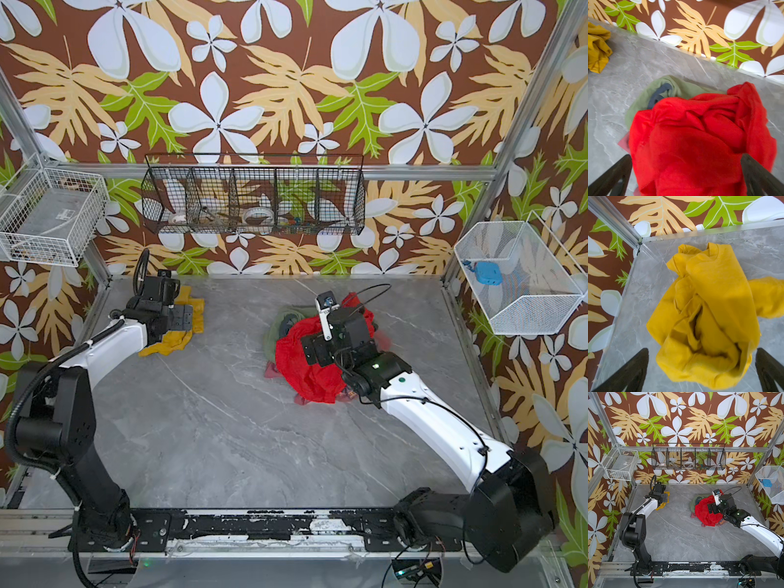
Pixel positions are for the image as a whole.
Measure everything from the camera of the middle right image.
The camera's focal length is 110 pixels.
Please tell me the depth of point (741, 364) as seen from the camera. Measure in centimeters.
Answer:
approximately 10.4 cm
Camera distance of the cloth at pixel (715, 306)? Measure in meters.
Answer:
approximately 0.122 m
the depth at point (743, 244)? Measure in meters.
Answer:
approximately 0.246 m
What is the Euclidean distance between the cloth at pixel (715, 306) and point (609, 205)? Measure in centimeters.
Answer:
approximately 38.9 cm
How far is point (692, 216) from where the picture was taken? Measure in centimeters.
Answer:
approximately 30.6 cm
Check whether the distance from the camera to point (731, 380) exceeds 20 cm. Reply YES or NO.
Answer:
NO
